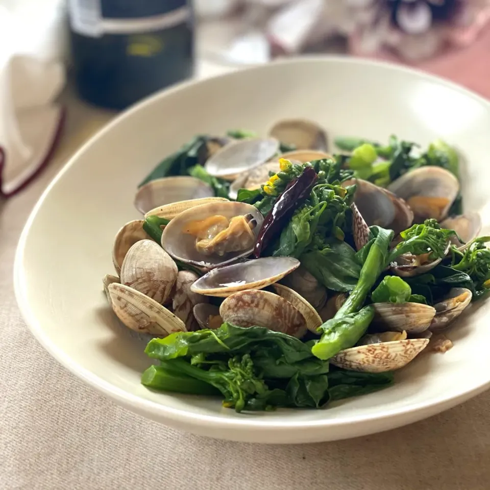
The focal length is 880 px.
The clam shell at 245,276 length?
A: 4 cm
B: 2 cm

A

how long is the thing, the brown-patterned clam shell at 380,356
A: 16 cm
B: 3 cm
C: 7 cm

B

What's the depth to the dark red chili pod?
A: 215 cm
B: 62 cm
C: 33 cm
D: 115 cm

C

